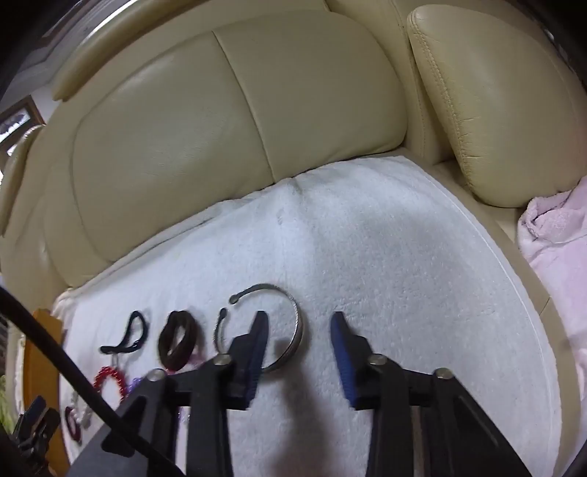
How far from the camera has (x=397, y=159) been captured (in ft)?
0.835

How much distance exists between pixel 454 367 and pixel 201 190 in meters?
0.281

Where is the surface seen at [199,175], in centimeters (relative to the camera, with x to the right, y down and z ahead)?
(-11.0, -9.4, 22.5)

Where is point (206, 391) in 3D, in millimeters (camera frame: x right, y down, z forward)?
(-30, 44, 61)

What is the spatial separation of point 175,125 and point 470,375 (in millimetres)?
341

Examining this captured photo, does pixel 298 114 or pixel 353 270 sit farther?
pixel 298 114

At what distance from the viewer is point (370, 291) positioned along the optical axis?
5.55 inches

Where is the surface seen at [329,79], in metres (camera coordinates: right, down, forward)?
(0.038, -0.209, 0.201)

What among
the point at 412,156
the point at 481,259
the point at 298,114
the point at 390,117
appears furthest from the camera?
the point at 412,156

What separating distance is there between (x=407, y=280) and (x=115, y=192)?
1.077 ft

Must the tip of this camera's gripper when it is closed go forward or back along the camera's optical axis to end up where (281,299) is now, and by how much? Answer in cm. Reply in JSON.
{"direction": "forward", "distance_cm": 2.5}

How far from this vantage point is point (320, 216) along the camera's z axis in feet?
0.637

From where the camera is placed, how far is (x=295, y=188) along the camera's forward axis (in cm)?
22.7

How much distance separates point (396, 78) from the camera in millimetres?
213

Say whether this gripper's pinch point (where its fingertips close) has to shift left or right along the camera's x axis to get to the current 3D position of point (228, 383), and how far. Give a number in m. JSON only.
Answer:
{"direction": "left", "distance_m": 0.026}

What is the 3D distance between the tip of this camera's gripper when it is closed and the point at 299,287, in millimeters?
32

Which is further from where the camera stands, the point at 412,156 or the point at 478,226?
the point at 412,156

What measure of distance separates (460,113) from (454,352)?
25.3 cm

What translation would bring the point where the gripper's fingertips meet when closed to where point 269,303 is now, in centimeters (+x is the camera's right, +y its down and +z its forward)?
(-2.0, -0.5, 2.6)

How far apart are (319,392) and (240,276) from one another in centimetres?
10.6

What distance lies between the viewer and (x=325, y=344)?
0.420ft

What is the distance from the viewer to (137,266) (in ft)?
0.760

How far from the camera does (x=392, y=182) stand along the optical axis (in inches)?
8.15

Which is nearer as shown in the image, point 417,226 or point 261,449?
point 261,449

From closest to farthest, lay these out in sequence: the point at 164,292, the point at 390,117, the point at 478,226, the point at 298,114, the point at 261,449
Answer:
1. the point at 261,449
2. the point at 478,226
3. the point at 164,292
4. the point at 298,114
5. the point at 390,117

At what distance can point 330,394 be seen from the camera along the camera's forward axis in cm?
10.9
